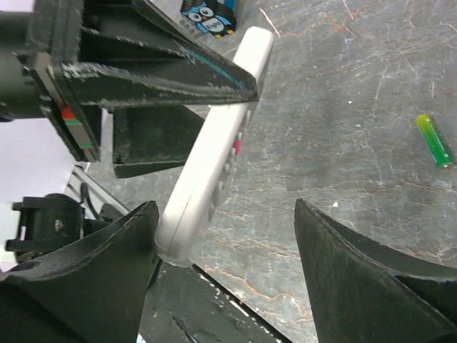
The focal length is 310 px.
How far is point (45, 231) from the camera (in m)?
0.36
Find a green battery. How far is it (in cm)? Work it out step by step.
Position in the image: (440, 153)
Edge pixels: (421, 114), (447, 167)
Span in the image = sqrt((447 - 421)^2 + (167 - 114)^2) = 59 px
Actual span: about 4.4 cm
Distance from the camera = focal length * actual span / span in the image = 310 * 4.4 / 59 = 23.1 cm
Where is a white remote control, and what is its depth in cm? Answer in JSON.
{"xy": [203, 186], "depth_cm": 13.4}
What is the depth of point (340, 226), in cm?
10.7
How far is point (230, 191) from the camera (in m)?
0.36
